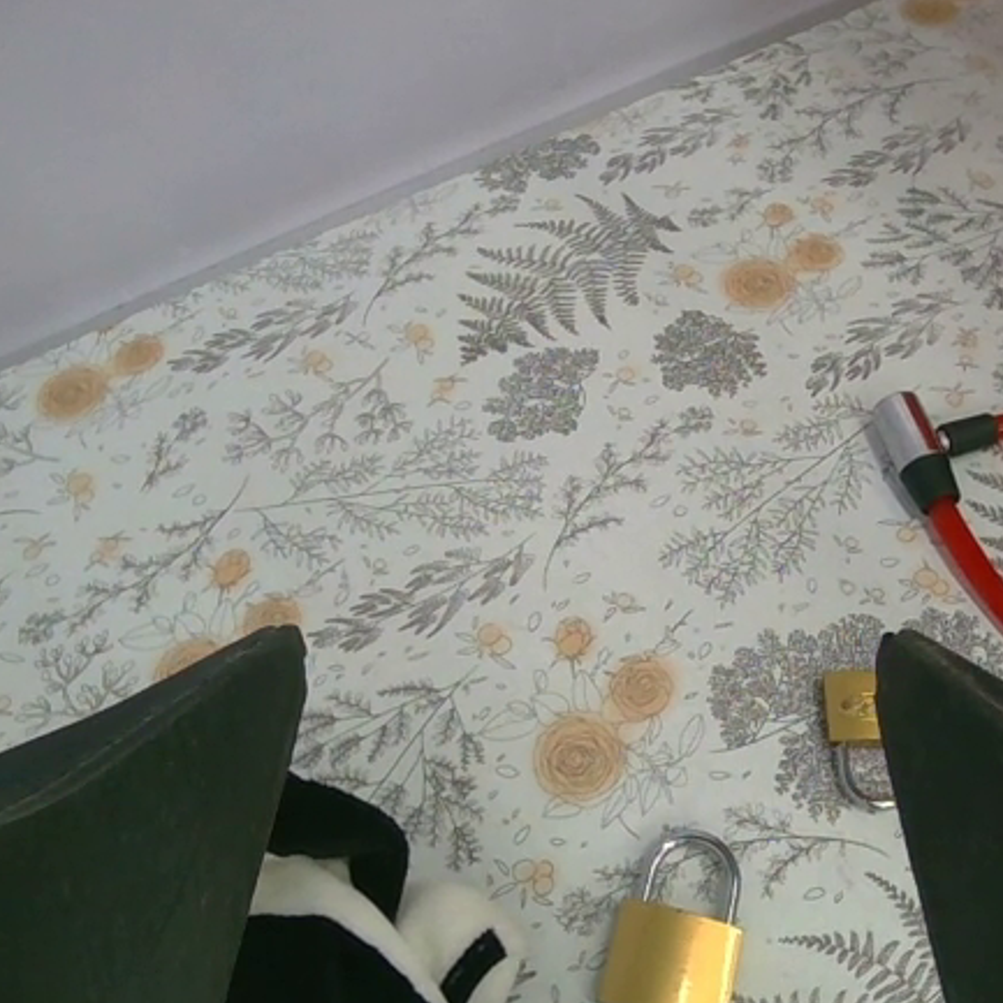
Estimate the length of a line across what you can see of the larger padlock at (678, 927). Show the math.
Actual size ≈ 4.8 cm
Edges: (617, 910), (742, 945)
Apparent size = √((742 - 617)² + (945 - 910)²) = 130 px
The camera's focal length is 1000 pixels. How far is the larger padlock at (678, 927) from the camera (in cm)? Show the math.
Depth = focal length × actual size / apparent size = 1000 × 4.8 / 130 = 36.9 cm
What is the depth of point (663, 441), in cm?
50.8
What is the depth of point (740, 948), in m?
0.370
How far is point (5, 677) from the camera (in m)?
0.459
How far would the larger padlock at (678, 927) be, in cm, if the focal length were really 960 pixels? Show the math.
Depth = focal length × actual size / apparent size = 960 × 4.8 / 130 = 35.4 cm
